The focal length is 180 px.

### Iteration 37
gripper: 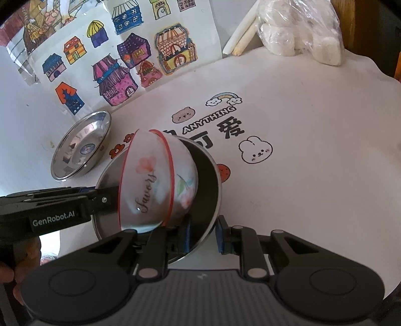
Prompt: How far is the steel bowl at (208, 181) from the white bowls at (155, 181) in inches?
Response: 1.8

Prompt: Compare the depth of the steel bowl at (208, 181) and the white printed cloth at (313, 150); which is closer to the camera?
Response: steel bowl


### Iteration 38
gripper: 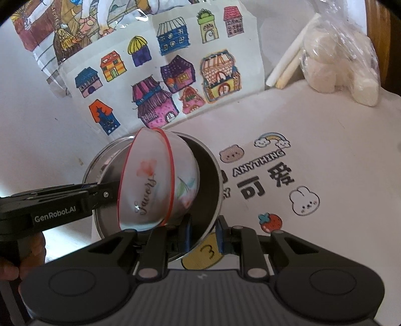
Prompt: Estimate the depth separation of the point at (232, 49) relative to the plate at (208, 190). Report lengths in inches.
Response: 6.4

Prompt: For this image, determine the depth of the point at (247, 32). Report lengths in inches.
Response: 10.9

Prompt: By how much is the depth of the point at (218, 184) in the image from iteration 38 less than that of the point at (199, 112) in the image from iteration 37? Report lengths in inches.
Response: 6.0

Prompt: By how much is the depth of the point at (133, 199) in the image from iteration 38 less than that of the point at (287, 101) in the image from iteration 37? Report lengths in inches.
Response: 5.9

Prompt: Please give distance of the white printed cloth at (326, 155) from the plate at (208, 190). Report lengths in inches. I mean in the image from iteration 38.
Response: 8.5

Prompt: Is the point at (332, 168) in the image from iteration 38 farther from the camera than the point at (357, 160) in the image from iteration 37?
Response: yes

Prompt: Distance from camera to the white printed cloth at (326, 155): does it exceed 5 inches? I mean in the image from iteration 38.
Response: yes

